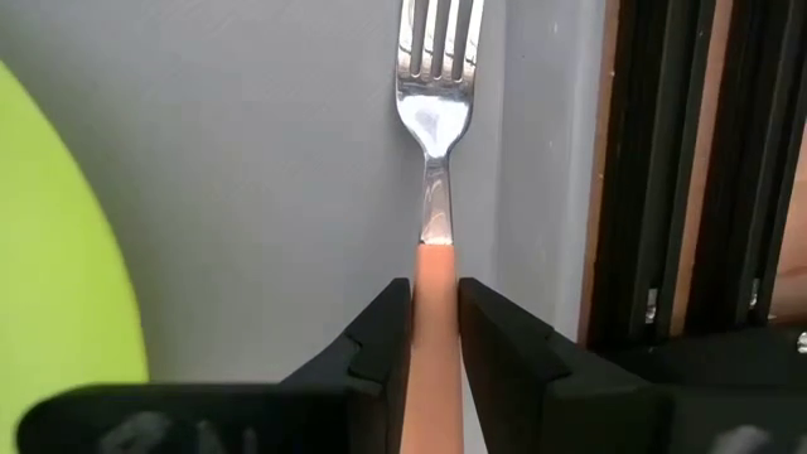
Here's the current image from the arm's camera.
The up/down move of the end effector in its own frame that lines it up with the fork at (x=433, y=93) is 0.05 meters up.
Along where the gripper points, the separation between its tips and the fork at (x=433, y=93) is 0.02 meters.
